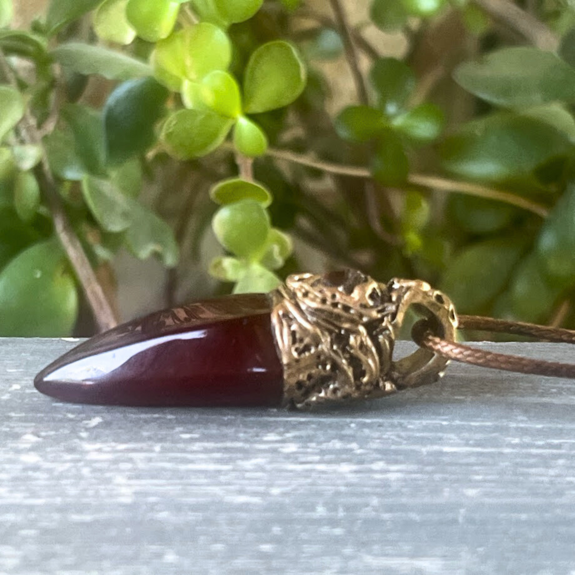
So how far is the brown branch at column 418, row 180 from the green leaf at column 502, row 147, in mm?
25 millimetres

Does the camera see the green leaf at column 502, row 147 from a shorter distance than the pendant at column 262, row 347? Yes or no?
no

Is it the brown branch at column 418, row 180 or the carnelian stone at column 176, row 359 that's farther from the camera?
the brown branch

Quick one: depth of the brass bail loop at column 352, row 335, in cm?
11.3 centimetres

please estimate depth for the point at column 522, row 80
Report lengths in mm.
135 millimetres

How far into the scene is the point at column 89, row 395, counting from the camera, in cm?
11.6 centimetres

